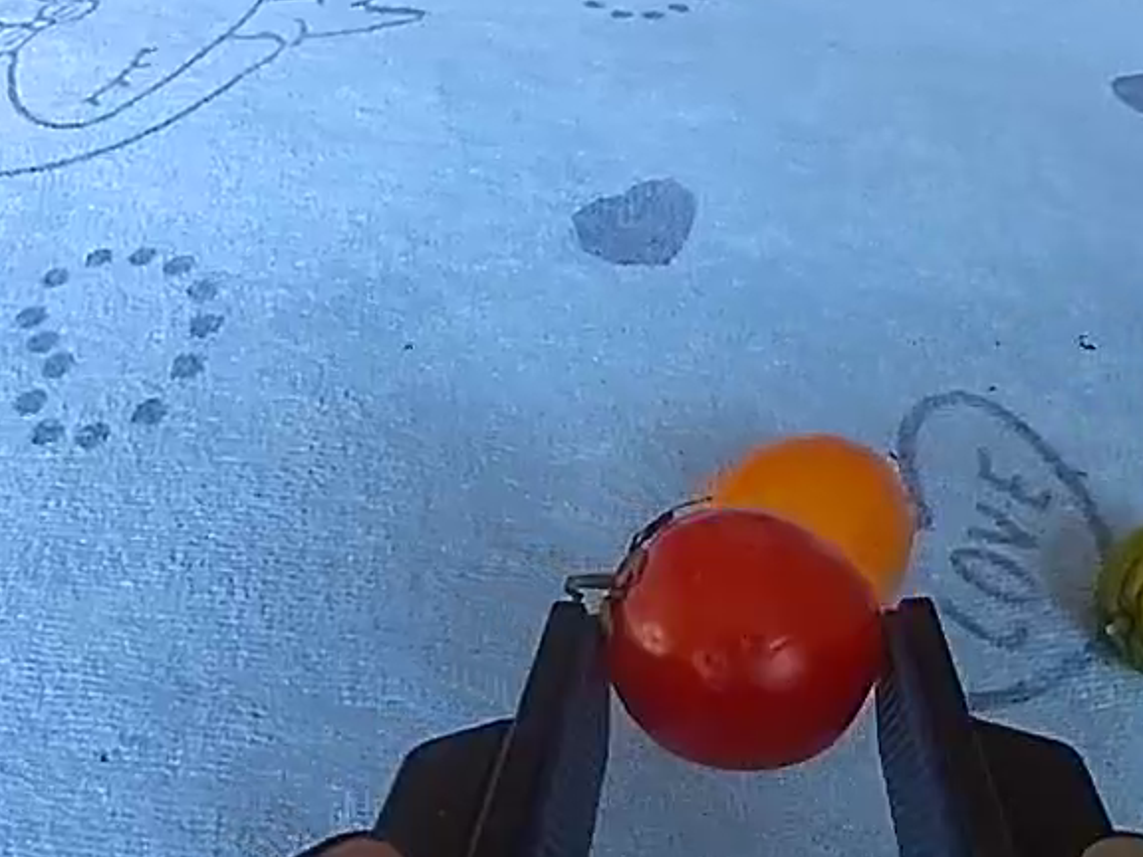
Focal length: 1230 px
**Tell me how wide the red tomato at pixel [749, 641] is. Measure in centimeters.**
2.6 cm

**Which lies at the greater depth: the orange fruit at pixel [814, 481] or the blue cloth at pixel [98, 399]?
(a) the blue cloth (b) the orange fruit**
a

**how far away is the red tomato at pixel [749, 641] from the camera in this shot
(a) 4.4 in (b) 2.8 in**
a

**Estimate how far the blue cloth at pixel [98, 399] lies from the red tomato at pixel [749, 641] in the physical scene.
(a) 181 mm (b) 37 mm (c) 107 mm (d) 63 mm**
a

